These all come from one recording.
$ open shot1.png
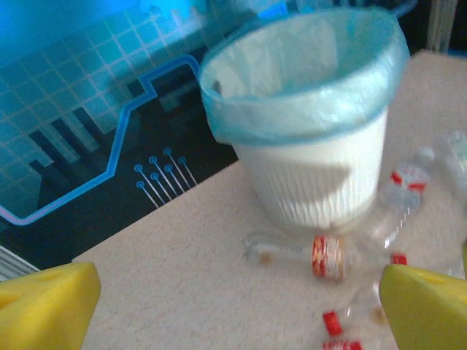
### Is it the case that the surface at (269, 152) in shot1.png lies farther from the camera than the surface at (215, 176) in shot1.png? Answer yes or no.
no

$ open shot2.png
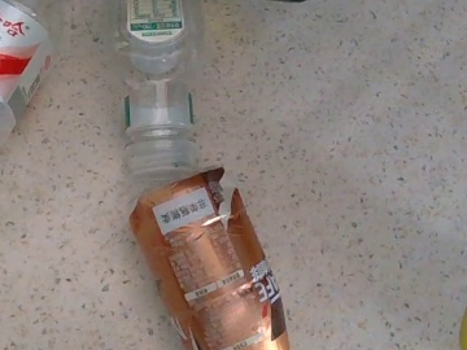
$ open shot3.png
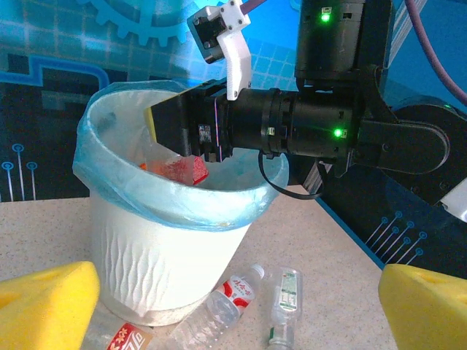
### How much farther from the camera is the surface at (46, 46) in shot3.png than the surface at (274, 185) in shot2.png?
0.113 m

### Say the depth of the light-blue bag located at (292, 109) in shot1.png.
0.302 m

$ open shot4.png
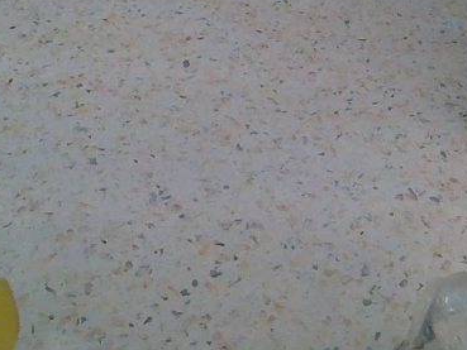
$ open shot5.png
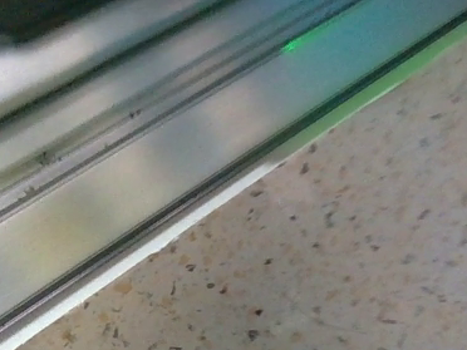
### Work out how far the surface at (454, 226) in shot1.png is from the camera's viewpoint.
0.443 m

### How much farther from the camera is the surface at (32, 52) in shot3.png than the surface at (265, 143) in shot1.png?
0.096 m

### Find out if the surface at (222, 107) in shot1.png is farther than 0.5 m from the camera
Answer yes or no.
no

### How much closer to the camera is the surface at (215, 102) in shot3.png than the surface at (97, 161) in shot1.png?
0.346 m

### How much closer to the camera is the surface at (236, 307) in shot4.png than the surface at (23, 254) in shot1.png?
0.448 m

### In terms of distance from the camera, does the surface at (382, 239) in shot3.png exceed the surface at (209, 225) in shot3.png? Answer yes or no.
yes

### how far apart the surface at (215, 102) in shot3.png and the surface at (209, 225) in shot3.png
0.132 m

